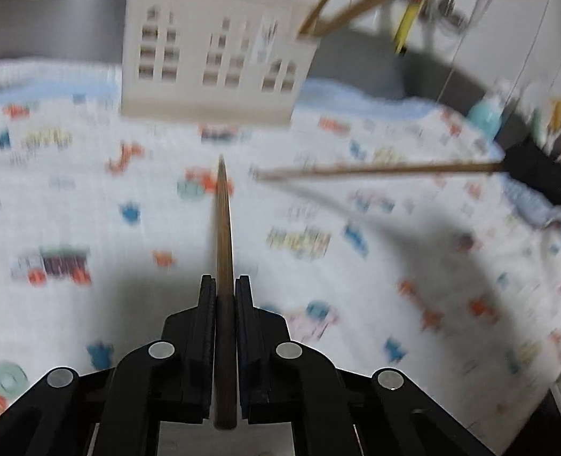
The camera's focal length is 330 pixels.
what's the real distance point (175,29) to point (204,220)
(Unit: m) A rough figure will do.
0.17 m
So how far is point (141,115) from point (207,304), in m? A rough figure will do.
0.26 m
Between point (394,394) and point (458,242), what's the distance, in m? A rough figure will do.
0.31 m
